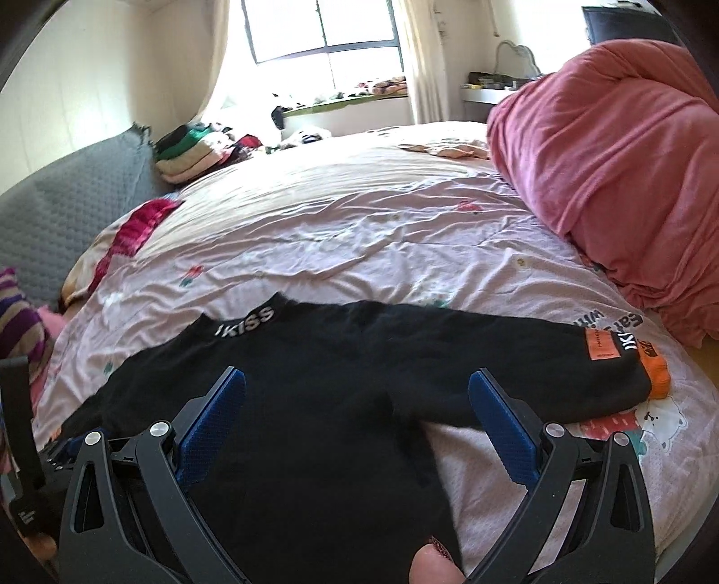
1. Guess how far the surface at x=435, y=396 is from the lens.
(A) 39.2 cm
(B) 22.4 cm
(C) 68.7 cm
B
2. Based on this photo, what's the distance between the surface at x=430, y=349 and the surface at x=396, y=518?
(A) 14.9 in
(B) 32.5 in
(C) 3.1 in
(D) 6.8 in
D
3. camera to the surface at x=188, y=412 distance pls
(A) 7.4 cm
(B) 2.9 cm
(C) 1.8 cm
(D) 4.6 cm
A
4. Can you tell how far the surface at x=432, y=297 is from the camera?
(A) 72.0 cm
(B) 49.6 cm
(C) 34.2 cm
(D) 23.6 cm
C
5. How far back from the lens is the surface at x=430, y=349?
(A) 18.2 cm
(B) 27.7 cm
B
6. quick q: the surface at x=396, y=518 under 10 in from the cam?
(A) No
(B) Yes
B
